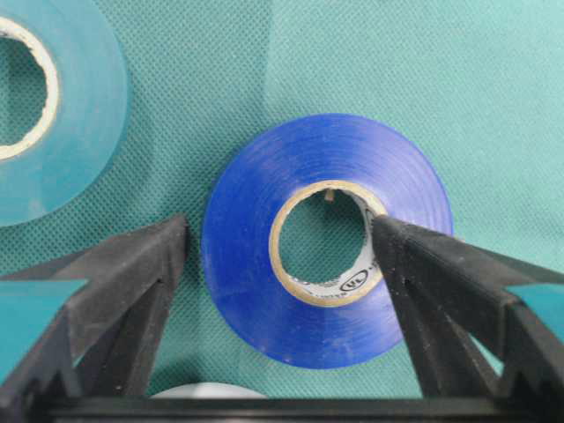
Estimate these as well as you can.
Prompt: Measure the straight-line distance from point (469, 258) to point (378, 340). (Unit: inches)
Response: 2.2 inches.

Prompt: What's the distance to point (462, 135) from the camera position, in inches?
Response: 7.1 inches.

Prompt: Length of the straight line joining point (330, 263) and point (462, 135), in inches?
Response: 2.3 inches.

Prompt: Need depth of point (378, 340) from the camera. (Unit: inches)
Response: 6.5 inches.

Prompt: Give the 3D distance separating point (235, 65) and point (204, 318). (Unit: inches)
Response: 3.1 inches.

